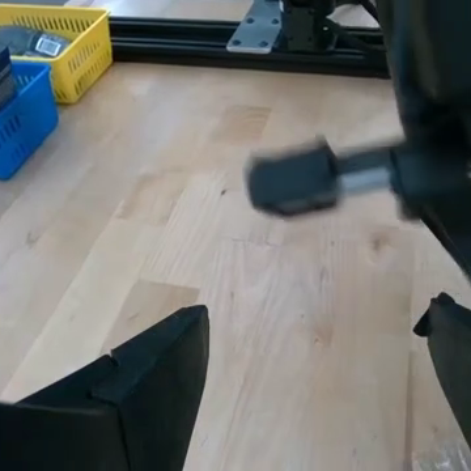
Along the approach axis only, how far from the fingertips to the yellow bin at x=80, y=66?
37.0 cm

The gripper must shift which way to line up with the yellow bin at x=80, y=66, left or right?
Left

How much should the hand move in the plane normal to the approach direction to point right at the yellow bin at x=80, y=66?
Left: 21.3 cm / up: 7.6 cm

